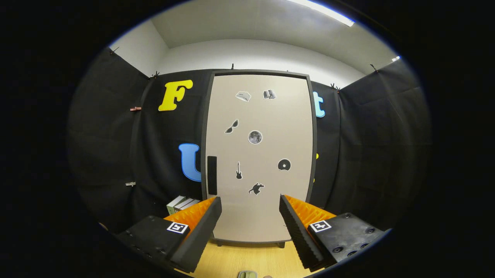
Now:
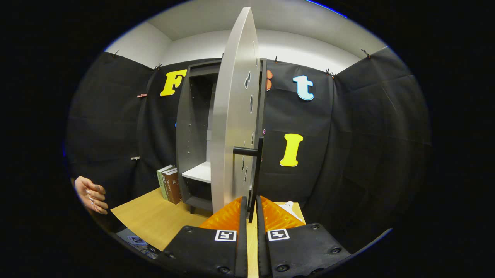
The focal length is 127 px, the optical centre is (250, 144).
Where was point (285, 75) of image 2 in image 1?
hidden
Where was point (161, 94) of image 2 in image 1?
[160, 108]
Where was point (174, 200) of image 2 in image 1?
hidden
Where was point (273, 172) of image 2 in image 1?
hidden
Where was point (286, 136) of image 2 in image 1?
hidden
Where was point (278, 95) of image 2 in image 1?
hidden
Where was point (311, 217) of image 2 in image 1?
hidden
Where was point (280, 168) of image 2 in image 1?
hidden
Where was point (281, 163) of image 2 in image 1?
hidden
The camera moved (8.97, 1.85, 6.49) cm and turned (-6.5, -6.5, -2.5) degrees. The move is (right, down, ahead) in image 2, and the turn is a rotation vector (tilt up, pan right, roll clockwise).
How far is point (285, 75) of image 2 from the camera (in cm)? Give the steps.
In image 1: hidden, so can't triangulate
Estimated depth: about 83.7 cm
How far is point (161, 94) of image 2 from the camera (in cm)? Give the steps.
In image 1: (160, 108)
Lens distortion: too large to triangulate
Estimated depth: about 84.3 cm
